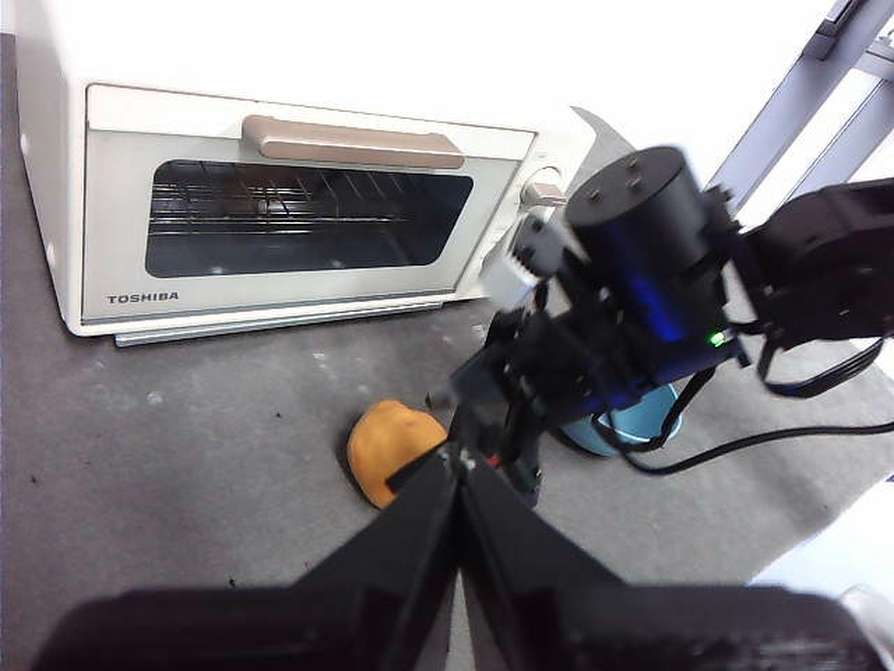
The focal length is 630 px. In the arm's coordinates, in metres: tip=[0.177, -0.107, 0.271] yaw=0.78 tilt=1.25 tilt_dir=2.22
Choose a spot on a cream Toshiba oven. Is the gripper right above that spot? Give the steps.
Cream Toshiba oven: pixel (233, 178)
Spot straight below the gripper: below the image
Error right in the image ≈ -0.098 m
Error up in the image ≈ 0.270 m
Image right, in the arm's axes = (cos(yaw), sin(yaw)) = (cos(0.78), sin(0.78)) = (0.711, 0.703)
Image up, in the arm's axes = (-sin(yaw), cos(yaw)) = (-0.703, 0.711)
Move = error right × image right + error up × image up = -0.098 × (0.711, 0.703) + 0.270 × (-0.703, 0.711) = (-0.259, 0.123) m
Goal = tip + move = (0.177, -0.107) + (-0.259, 0.123) = (-0.082, 0.016) m
Length of the move = √((-0.259)² + 0.123²) = 0.287 m
Lined up (within 0.02 m)? 0.287 ≥ 0.02, so no
